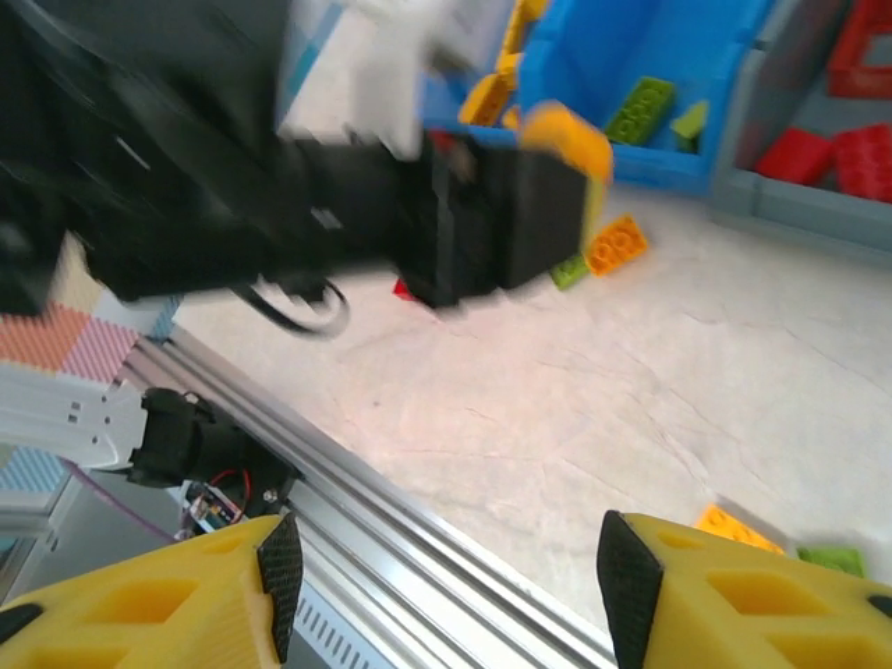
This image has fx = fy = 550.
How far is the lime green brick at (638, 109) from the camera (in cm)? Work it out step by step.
True size ≈ 3.6 cm
Opposite edges: (626, 101), (659, 125)
Size in the image = √((659 - 626)² + (125 - 101)²) = 41 px
Distance from the camera = focal length × true size / size in the image = 550 × 3.6 / 41 = 48.3 cm
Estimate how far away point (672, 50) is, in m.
0.491
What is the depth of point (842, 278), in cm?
37.0
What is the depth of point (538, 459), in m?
0.439
